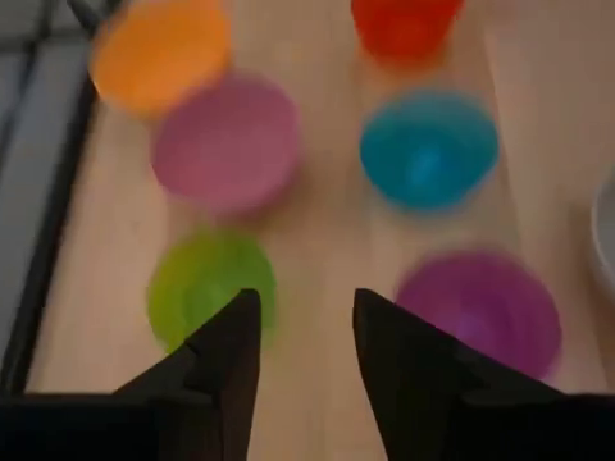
i need the depth for the point at (579,188)
approximately 38.5 cm
Depth reading at the point at (577,46)?
approximately 43.9 cm
Now find how far the point at (577,46) is from the point at (160,333).
approximately 49.7 cm
Give me the depth of the point at (320,192).
approximately 42.0 cm
The point at (318,119) is further than the point at (160,333) by how much?
approximately 8.2 cm
Determine whether the point at (474,106) is positioned at a distance of less than 60 cm from the camera. Reply YES or NO.
YES
How far does the camera sit from the point at (427,92)?
approximately 44.4 cm
